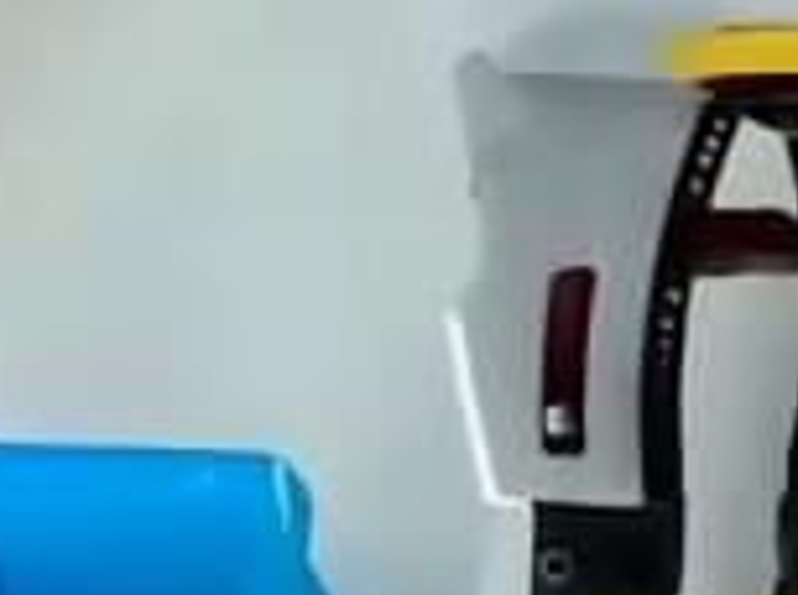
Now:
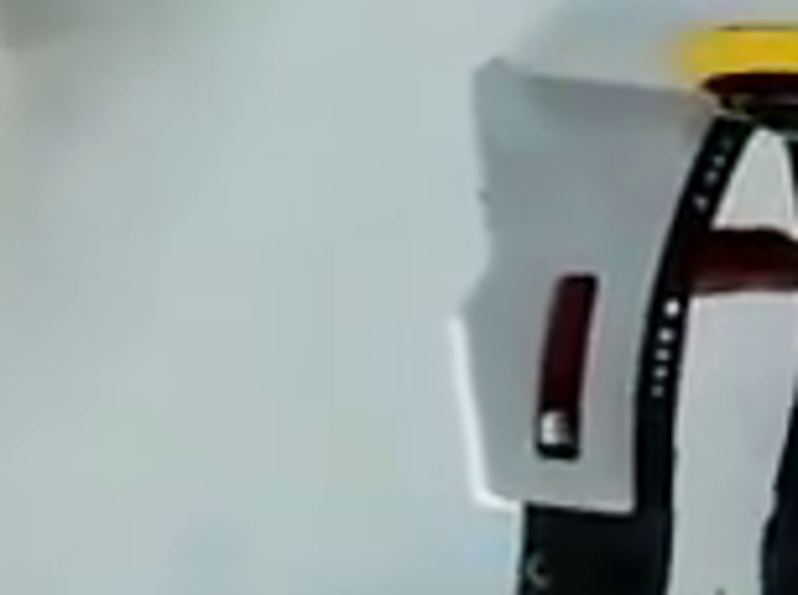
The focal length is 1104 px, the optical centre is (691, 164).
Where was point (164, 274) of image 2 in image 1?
[108, 107]
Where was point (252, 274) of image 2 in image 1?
[192, 110]
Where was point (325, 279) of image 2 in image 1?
[260, 117]
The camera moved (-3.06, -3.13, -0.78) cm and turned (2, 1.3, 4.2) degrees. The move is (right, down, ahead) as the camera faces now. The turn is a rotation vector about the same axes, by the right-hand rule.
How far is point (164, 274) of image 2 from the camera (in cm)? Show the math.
In image 1: (108, 107)
Lens distortion: too large to triangulate
Depth ≈ 36.3 cm
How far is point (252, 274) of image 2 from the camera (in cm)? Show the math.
In image 1: (192, 110)
Lens distortion: too large to triangulate
Depth ≈ 36.3 cm
